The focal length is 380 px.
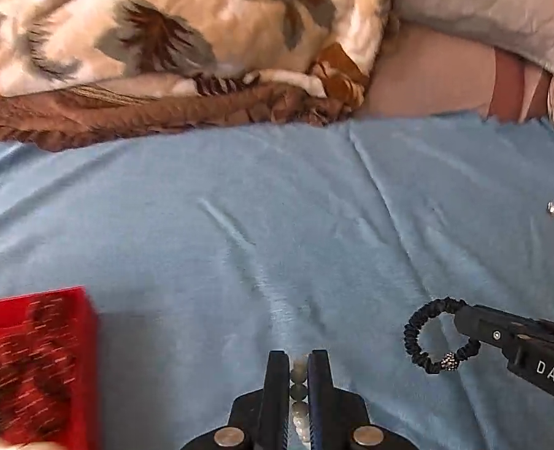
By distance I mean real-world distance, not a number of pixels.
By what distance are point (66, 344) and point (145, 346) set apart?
0.062 metres

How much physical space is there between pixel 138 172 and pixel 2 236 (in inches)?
6.89

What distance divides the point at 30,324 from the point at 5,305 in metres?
0.045

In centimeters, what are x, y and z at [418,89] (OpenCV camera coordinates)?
(22.0, -22.2, 54.5)

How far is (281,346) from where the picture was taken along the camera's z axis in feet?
0.867

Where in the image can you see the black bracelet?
(431,338)

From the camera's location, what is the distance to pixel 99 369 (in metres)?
0.239

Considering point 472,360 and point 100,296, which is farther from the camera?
point 100,296

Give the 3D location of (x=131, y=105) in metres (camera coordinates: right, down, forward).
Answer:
(-0.192, -0.161, 0.456)

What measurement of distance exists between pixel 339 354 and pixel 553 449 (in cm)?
19.2

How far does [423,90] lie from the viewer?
0.548 meters

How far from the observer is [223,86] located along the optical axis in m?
0.466

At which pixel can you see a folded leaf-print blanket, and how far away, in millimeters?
[180,19], 389 millimeters

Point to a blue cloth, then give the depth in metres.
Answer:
(241, 233), 0.345 metres

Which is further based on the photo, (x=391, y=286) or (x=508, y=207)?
(x=508, y=207)

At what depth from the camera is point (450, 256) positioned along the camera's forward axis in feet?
1.096

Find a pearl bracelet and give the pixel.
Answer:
[299, 396]

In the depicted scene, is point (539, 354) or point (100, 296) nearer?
point (539, 354)

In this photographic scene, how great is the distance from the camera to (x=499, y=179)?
0.434 meters

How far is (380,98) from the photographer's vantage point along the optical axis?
54.4 centimetres

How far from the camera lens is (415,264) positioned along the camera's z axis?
0.328 metres
